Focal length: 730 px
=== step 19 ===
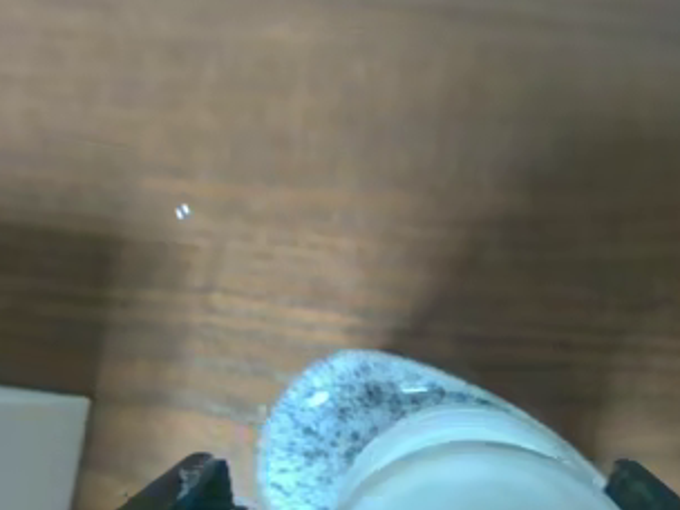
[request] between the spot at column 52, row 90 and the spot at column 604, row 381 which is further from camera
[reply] Probably the spot at column 52, row 90.
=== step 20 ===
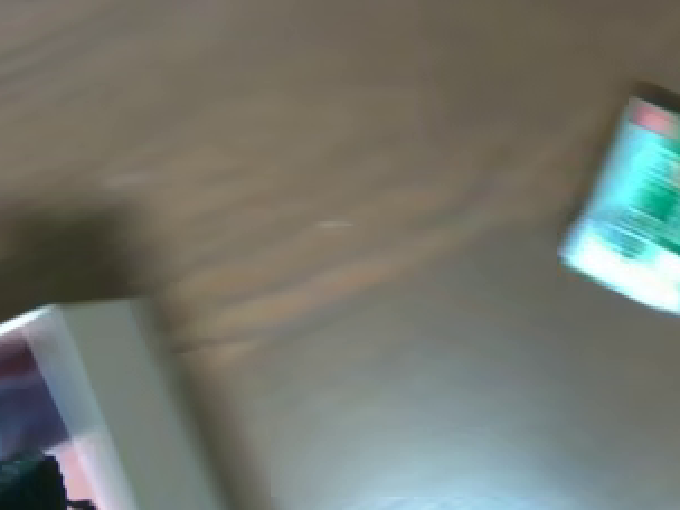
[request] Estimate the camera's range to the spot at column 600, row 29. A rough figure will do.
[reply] 363 millimetres.
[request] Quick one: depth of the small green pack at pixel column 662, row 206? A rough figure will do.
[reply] 329 millimetres, roughly.
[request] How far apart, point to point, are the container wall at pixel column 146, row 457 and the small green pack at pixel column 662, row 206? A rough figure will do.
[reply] That's roughly 273 millimetres.
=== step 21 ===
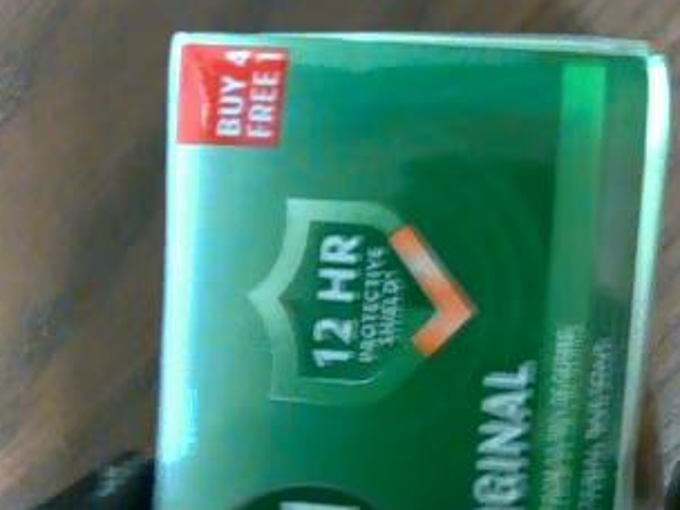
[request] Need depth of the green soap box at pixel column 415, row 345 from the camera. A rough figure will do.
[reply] About 76 millimetres.
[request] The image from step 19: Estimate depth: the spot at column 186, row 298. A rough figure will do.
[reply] I'd say 244 millimetres.
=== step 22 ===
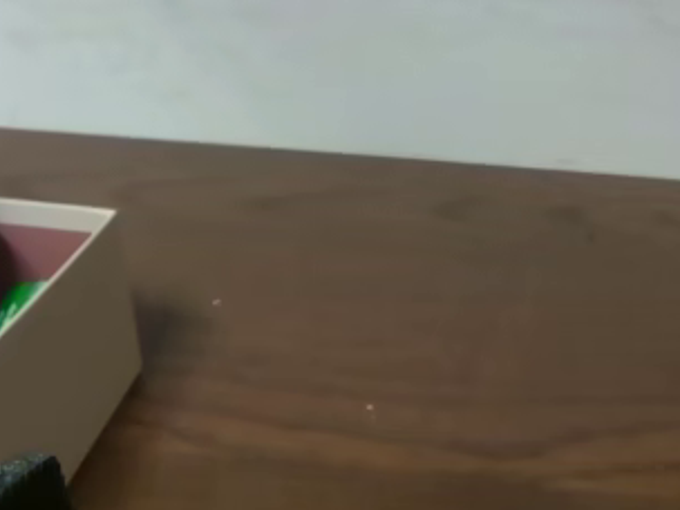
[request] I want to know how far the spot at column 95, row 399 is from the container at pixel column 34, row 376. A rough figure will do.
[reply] 56 millimetres
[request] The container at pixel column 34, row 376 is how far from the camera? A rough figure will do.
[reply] It's roughly 280 millimetres from the lens.
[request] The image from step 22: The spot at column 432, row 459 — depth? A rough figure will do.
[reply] I'd estimate 326 millimetres.
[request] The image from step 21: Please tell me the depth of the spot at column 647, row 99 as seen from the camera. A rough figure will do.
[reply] 72 millimetres from the camera.
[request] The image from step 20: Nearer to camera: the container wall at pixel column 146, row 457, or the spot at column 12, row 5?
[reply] The container wall at pixel column 146, row 457 is closer.
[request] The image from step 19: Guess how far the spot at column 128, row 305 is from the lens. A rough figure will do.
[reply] Somewhere near 246 millimetres.
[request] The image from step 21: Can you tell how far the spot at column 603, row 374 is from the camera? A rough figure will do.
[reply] It's about 74 millimetres away.
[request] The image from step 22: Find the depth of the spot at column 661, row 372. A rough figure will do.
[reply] The camera is 378 millimetres from the spot at column 661, row 372.
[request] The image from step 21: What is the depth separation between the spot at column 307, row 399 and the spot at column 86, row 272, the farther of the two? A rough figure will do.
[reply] Depth difference is 36 millimetres.
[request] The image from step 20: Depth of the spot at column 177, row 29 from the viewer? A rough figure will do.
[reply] It's 413 millimetres away.
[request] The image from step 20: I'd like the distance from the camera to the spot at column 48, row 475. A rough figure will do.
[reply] Roughly 97 millimetres from the viewpoint.
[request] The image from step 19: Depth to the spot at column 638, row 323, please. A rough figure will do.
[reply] Approximately 223 millimetres.
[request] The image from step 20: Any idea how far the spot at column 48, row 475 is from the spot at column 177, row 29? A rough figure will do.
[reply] It's about 355 millimetres.
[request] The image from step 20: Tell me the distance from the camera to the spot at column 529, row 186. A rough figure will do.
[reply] Roughly 371 millimetres.
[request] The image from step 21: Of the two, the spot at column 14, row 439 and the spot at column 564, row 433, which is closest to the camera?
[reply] The spot at column 564, row 433, it seems.
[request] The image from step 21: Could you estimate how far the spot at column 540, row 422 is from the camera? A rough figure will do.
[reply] Its depth is about 74 millimetres.
